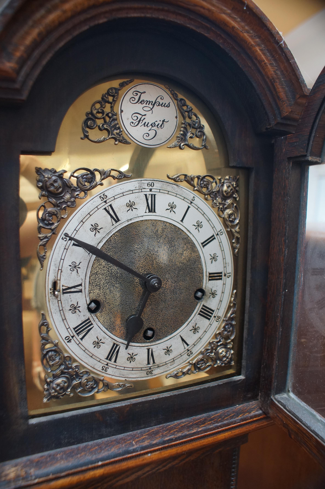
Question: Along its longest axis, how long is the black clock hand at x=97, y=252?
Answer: 10 cm end to end.

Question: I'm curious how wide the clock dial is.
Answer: That'd be about 20 cm.

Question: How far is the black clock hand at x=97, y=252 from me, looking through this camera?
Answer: Around 36 cm.

